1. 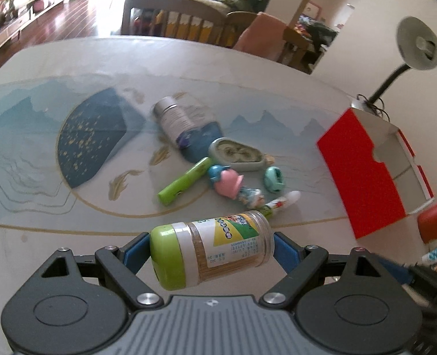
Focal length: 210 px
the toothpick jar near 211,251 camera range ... 0.117 m
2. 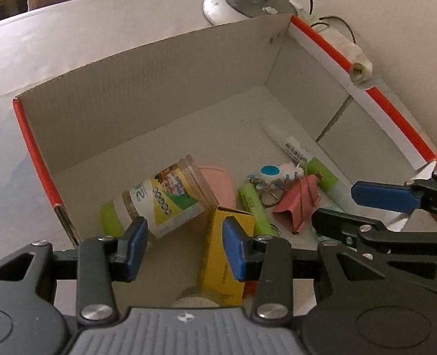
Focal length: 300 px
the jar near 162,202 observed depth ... 0.199 m
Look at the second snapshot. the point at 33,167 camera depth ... 0.243 m
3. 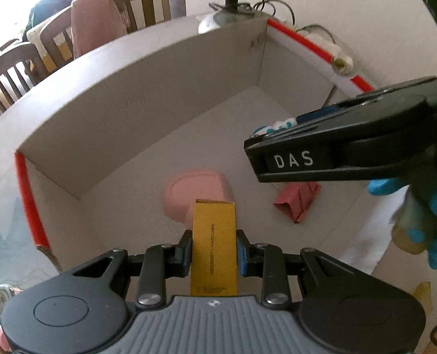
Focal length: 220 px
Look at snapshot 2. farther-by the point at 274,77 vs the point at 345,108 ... 0.064 m
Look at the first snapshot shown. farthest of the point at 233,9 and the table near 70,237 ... the point at 233,9
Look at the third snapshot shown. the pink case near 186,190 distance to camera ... 0.194 m
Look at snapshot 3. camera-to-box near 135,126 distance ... 0.196 m
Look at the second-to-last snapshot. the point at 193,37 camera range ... 0.223 m
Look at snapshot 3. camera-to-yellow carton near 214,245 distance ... 0.121 m
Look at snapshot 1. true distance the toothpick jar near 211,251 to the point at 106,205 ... 0.154 m
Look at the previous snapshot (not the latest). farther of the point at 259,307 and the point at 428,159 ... the point at 428,159
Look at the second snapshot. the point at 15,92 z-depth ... 0.275 m
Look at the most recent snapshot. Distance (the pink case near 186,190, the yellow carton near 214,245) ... 0.082 m
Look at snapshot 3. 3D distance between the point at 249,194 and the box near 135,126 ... 0.132 m
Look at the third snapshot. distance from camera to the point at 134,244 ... 0.189 m
